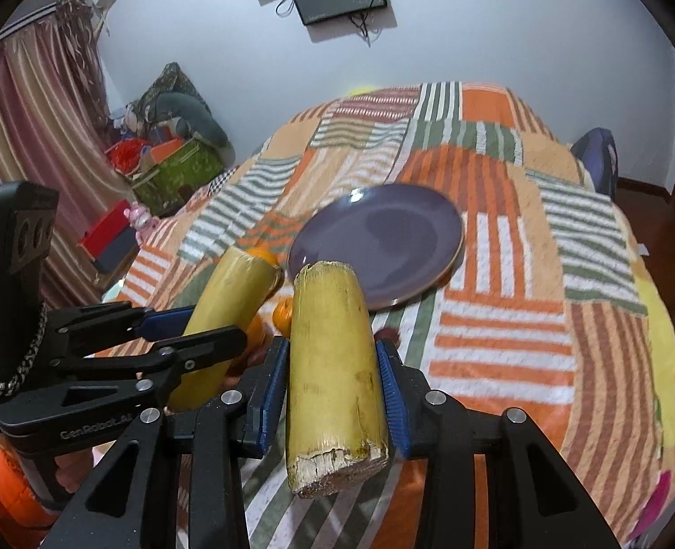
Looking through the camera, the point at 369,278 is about 26.6 cm away.
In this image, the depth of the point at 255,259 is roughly 15.1 cm.
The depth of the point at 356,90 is 115.2 cm.
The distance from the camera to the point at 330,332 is 10.7 cm.
